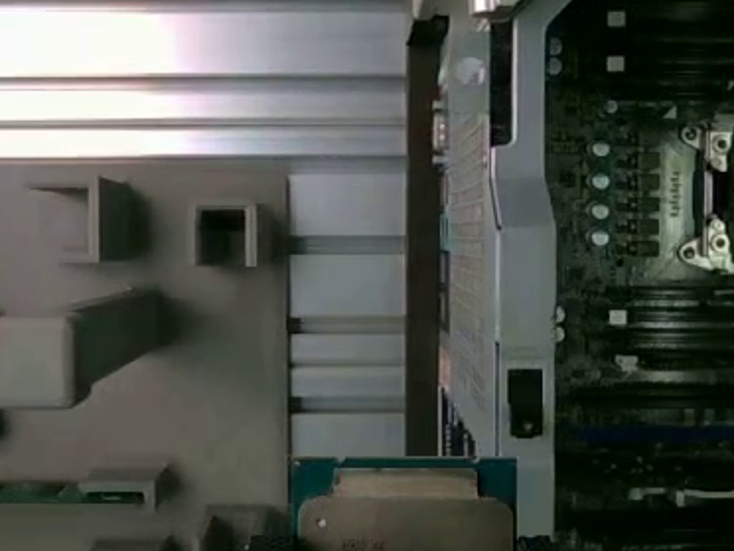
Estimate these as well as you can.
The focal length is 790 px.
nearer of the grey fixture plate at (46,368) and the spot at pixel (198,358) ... grey fixture plate at (46,368)
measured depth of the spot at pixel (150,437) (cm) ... 39
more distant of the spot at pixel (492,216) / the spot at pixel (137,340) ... spot at pixel (137,340)
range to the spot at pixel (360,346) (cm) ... 39
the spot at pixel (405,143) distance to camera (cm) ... 39
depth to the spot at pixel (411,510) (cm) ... 15
